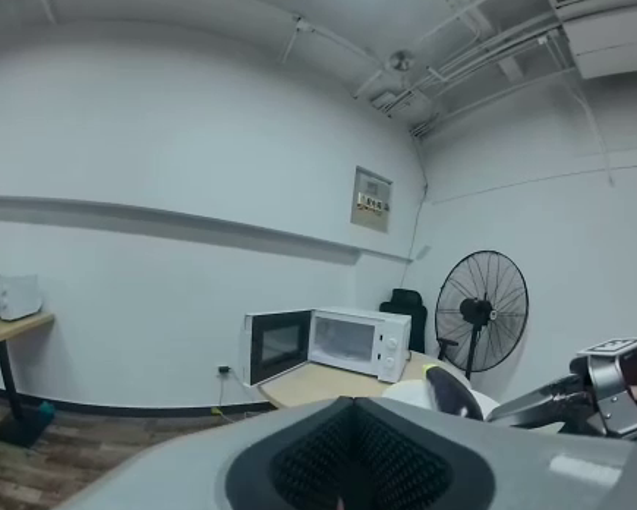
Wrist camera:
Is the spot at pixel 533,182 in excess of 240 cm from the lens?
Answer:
nope
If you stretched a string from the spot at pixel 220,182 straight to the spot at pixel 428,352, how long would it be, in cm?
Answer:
Roughly 234.8 cm.
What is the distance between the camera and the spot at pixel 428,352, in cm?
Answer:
That's 190.1 cm.
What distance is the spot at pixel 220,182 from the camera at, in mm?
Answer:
It's about 1501 mm away.
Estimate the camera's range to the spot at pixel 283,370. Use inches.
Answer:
The depth is 31.5 in.
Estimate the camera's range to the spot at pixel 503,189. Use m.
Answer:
Maybe 1.568 m.
